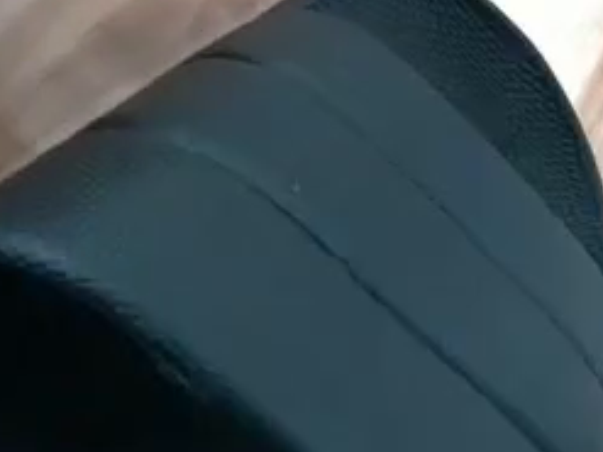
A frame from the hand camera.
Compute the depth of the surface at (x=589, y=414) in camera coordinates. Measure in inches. About 4.2 in.
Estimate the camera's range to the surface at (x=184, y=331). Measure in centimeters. Around 8.8 cm.
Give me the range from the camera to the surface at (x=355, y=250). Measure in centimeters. 10.2 cm, roughly.
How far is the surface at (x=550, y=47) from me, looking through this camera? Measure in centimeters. Estimated at 21.5 cm.
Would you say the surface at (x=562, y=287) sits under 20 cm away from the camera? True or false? true
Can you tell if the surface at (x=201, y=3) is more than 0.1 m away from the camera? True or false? true
